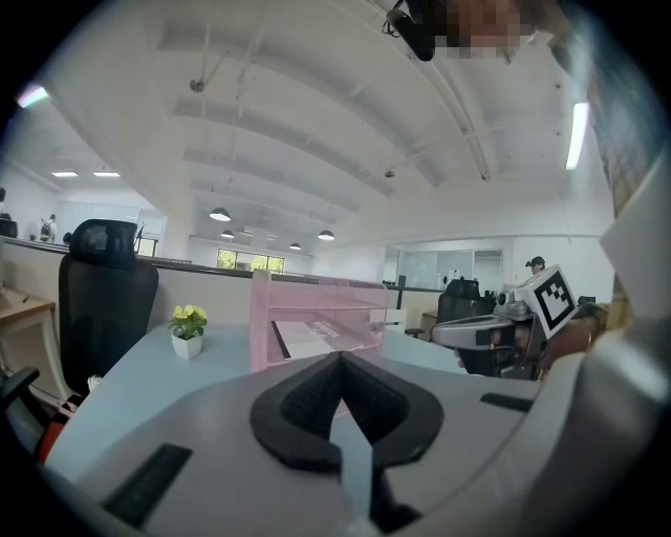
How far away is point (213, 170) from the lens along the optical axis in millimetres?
2988

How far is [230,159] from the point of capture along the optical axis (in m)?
2.83

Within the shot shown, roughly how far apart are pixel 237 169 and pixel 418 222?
14.911 feet

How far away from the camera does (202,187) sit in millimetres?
3296

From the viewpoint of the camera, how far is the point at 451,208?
2.82 metres

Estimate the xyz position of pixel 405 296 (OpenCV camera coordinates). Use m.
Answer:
(0.632, 0.255, 1.427)

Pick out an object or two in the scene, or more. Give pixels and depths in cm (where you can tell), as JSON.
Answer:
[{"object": "organizer", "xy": [262, 315]}, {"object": "notebook", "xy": [316, 339], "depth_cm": 30.2}]

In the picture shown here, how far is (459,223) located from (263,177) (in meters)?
4.63

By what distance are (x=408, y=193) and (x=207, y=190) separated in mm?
5378

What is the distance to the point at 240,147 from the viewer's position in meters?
2.62

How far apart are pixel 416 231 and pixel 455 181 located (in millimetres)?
1424

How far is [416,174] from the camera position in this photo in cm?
285.5

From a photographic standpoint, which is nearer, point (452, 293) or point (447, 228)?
point (452, 293)

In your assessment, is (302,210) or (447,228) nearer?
(447,228)

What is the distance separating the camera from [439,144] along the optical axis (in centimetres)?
204.7

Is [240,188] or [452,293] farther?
[240,188]

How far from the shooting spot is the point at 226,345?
1.515 ft

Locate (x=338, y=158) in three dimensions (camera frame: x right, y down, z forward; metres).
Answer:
(-0.009, -2.399, 3.029)
